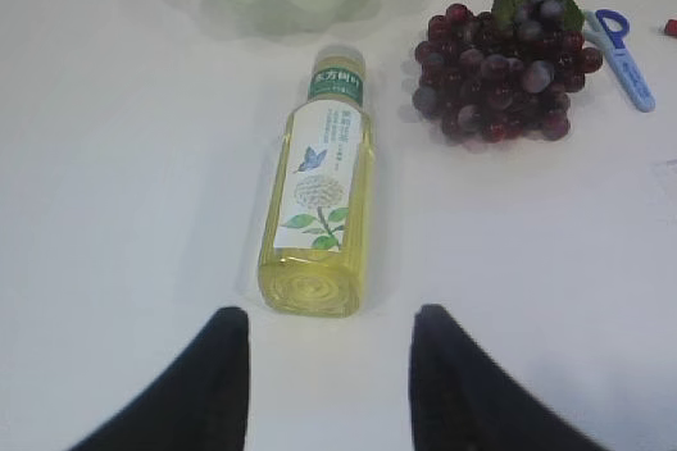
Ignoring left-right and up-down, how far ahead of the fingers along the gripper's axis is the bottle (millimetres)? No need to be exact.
245
